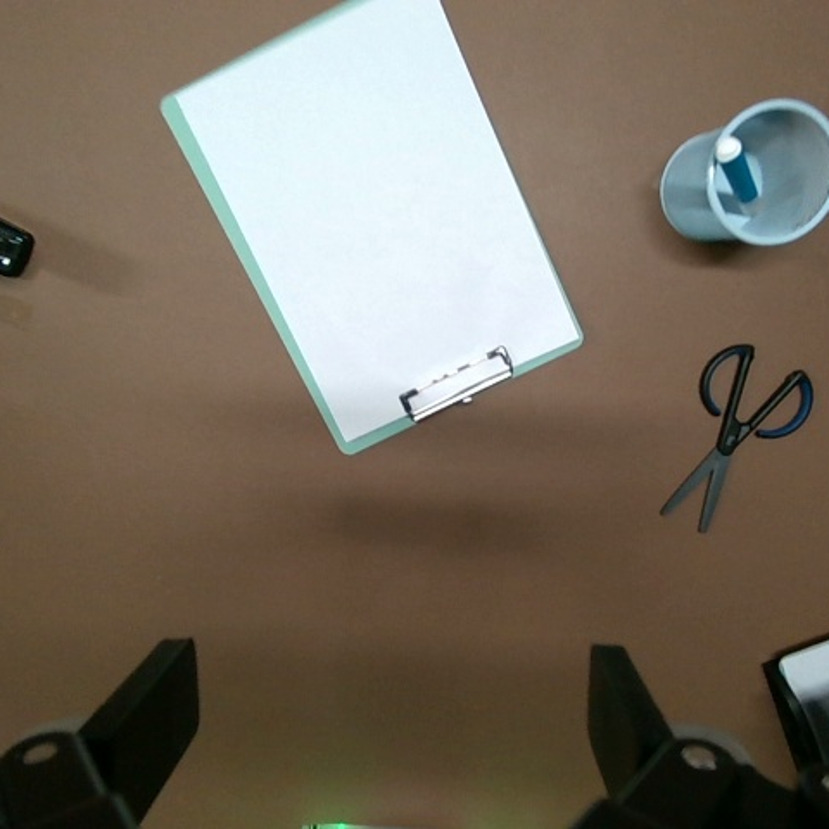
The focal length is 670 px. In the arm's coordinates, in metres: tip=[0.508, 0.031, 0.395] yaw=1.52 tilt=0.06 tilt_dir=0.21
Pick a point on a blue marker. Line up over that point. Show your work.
Blue marker: pixel (727, 151)
Where the gripper would land: (417, 408)
Gap right in the picture ≈ 0.194 m
Gap up in the picture ≈ 0.177 m
Picture right, in the arm's axes = (cos(yaw), sin(yaw)) = (cos(1.52), sin(1.52)) = (0.051, 0.999)
Picture up, in the arm's axes = (-sin(yaw), cos(yaw)) = (-0.999, 0.051)
Move = gap right · picture right + gap up · picture up = 0.194 · (0.051, 0.999) + 0.177 · (-0.999, 0.051) = (-0.167, 0.203) m
Target = tip + move = (0.508, 0.031) + (-0.167, 0.203) = (0.341, 0.234) m
Length of the move = √((-0.167)² + 0.203²) = 0.263 m
Already lined up (within 0.02 m)? 0.263 ≥ 0.02, so no
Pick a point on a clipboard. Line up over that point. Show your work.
Clipboard: pixel (344, 154)
Where the gripper would land: (417, 408)
Gap right in the picture ≈ -0.054 m
Gap up in the picture ≈ 0.199 m
Picture right, in the arm's axes = (cos(yaw), sin(yaw)) = (cos(1.52), sin(1.52)) = (0.051, 0.999)
Picture up, in the arm's axes = (-sin(yaw), cos(yaw)) = (-0.999, 0.051)
Move = gap right · picture right + gap up · picture up = -0.054 · (0.051, 0.999) + 0.199 · (-0.999, 0.051) = (-0.202, -0.044) m
Target = tip + move = (0.508, 0.031) + (-0.202, -0.044) = (0.306, -0.013) m
Length of the move = √((-0.202)² + (-0.044)²) = 0.207 m
Already lined up (within 0.02 m)? 0.207 ≥ 0.02, so no
